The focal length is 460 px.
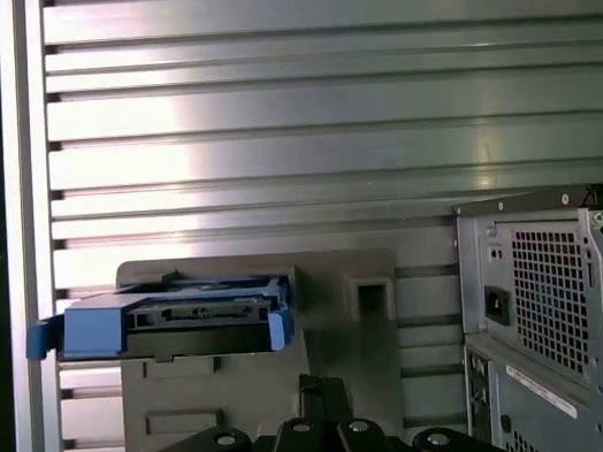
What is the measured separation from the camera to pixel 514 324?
0.993 feet

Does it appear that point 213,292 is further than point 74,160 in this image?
No

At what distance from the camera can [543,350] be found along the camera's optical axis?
268mm

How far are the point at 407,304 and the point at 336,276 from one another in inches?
2.44

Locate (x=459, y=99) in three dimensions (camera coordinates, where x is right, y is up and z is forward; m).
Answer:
(0.129, 0.103, 0.369)

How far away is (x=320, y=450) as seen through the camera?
10.2 centimetres

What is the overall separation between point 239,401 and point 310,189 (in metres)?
0.17

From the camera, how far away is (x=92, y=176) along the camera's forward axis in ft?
1.19

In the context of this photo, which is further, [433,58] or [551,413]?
[433,58]

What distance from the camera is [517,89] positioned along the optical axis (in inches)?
14.59

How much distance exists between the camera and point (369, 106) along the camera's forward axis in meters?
0.37

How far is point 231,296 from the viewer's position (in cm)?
23.6

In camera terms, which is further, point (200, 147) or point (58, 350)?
point (200, 147)

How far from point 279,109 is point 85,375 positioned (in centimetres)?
26.3

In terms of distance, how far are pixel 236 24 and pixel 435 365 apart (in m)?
0.32

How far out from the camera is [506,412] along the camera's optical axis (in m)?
0.29

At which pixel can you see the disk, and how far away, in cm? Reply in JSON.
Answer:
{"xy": [174, 322], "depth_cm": 20.8}

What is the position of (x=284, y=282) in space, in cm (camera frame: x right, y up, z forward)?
(-1.2, -3.9, 31.5)
